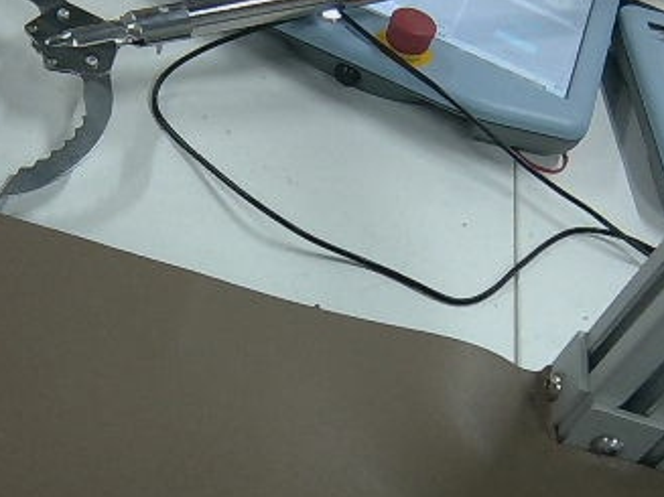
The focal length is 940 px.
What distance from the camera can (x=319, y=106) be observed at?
58.5 cm

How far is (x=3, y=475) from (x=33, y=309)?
0.192ft

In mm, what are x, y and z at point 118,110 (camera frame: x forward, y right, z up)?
(527, -117, 75)

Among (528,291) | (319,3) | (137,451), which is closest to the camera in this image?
(137,451)

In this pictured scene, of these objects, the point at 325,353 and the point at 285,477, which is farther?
the point at 325,353

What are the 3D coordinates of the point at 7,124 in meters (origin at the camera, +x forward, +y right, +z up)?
(0.494, -0.168, 0.064)

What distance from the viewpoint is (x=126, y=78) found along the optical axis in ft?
1.799

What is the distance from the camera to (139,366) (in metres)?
0.286

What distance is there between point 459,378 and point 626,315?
0.059 m

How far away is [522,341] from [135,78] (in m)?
0.264

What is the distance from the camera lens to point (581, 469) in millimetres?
307

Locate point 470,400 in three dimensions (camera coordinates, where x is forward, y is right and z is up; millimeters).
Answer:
(313, 46, -51)

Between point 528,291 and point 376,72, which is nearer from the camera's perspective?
point 528,291

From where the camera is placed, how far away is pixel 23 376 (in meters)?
0.272

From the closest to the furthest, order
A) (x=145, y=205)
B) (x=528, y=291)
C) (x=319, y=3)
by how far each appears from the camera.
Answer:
(x=145, y=205)
(x=528, y=291)
(x=319, y=3)

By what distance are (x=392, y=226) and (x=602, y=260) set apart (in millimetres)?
131

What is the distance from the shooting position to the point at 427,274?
51.1 centimetres

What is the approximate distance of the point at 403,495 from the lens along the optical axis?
281 millimetres

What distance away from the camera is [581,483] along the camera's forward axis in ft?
0.992

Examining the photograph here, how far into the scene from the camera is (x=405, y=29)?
1.892ft

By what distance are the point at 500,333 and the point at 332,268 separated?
9.5 centimetres

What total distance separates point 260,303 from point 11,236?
84mm

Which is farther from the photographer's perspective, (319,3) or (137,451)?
(319,3)
